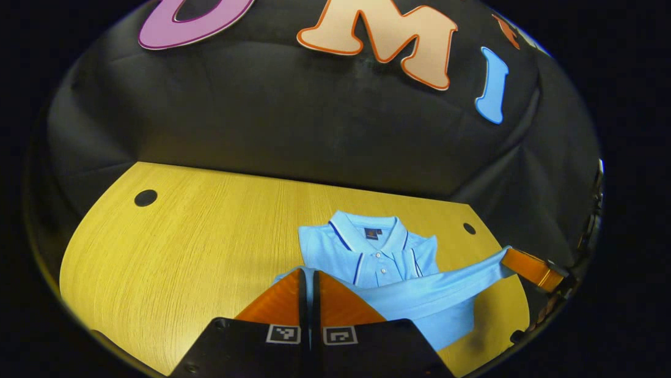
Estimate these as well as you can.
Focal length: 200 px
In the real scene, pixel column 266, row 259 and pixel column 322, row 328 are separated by 21.7 centimeters, point to point.
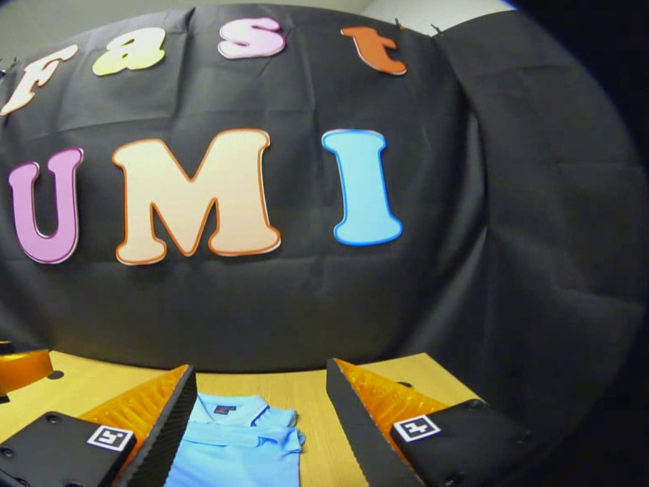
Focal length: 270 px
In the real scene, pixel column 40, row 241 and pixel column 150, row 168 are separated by 33.2 centimeters, point to point.
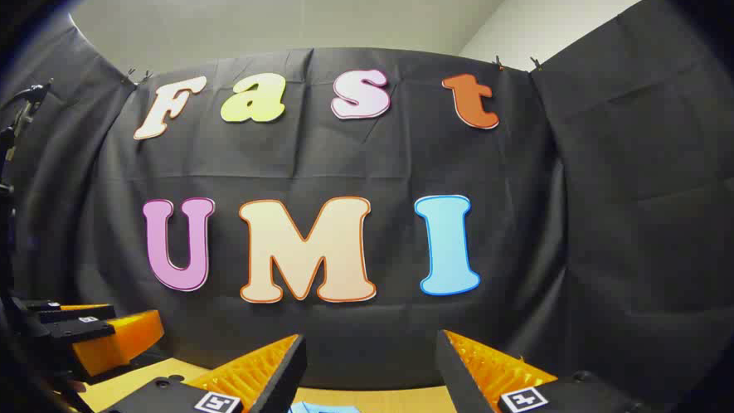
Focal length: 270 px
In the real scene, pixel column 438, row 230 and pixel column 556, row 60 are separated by 119.9 centimeters, point to point.
